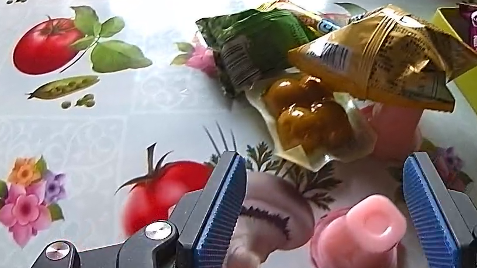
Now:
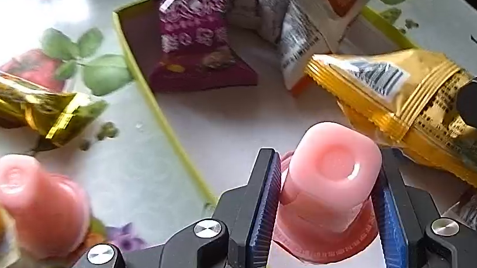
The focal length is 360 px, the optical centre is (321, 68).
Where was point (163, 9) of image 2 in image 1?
[474, 17]
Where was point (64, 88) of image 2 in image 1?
hidden
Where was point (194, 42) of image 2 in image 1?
out of view
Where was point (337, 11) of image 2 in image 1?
out of view
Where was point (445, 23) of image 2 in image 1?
out of view
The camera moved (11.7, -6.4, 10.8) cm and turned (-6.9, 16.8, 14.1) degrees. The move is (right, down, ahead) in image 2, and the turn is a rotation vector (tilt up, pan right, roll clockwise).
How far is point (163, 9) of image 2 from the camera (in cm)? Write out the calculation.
Match in image 1: (474, 17)
Lens distortion: too large to triangulate
Estimated depth ≈ 19.2 cm
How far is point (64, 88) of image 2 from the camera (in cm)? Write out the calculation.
Match in image 1: hidden, so can't triangulate
Estimated depth ≈ 18.4 cm
